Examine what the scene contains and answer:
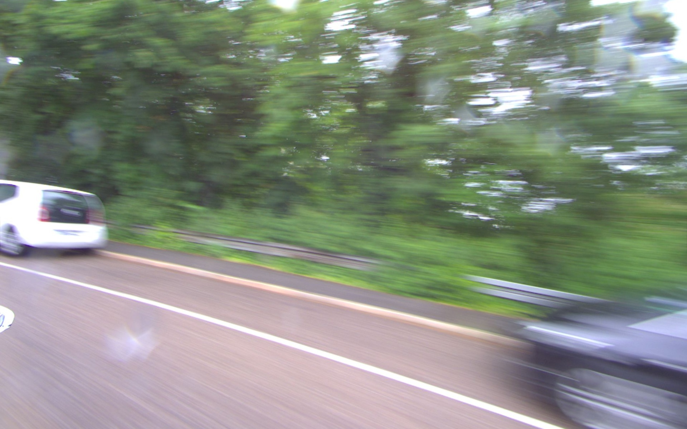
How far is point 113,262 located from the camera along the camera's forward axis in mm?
7566

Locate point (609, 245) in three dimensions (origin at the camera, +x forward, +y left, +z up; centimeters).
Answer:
(703, -526, -41)

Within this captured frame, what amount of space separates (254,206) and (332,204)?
4.22 m

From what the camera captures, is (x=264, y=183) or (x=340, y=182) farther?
(x=264, y=183)

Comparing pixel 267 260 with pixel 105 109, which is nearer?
pixel 267 260

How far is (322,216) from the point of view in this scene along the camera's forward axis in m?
9.63

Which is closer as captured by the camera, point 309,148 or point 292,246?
point 292,246

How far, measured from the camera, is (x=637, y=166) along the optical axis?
729 cm

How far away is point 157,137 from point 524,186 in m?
11.2

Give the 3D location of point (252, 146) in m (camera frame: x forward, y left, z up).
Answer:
(12.14, 3.20, 2.56)

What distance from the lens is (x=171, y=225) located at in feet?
35.5

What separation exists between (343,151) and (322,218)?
7.40 ft

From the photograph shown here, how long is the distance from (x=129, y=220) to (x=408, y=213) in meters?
8.48

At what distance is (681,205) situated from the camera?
663 centimetres

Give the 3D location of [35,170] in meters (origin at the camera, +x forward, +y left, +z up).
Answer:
(15.62, 13.69, 2.28)

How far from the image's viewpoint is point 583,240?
7688mm

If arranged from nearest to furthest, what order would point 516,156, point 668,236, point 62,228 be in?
1. point 668,236
2. point 516,156
3. point 62,228

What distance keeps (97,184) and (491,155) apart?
14960mm

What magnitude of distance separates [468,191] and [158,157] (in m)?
9.84

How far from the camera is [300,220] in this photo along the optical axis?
9.19m

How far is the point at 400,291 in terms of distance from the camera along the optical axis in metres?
7.06

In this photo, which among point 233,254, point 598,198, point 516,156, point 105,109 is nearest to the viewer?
point 516,156

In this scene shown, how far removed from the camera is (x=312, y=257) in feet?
27.5
